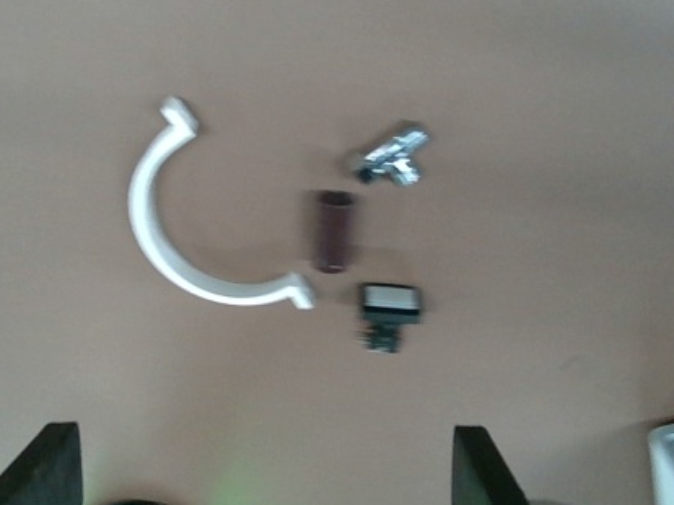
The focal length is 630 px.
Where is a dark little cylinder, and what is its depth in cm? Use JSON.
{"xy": [336, 206], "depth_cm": 48.7}
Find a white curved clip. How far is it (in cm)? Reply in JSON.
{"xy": [292, 287], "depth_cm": 52.5}
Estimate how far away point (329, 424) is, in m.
0.61
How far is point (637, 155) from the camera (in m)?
0.48
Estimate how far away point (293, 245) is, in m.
0.53
